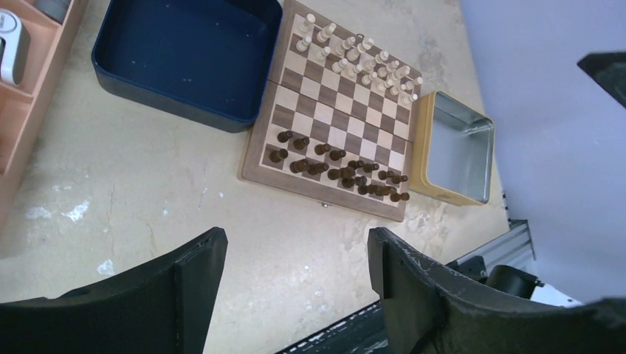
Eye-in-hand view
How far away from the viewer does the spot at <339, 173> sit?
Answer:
45.7 centimeters
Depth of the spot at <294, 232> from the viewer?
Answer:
47.0 centimeters
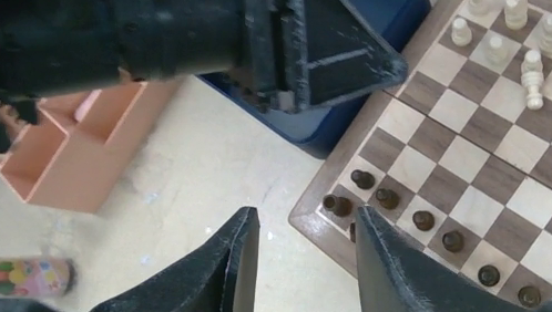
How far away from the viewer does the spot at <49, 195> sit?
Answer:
51.1 centimeters
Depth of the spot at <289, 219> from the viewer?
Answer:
43.1 centimeters
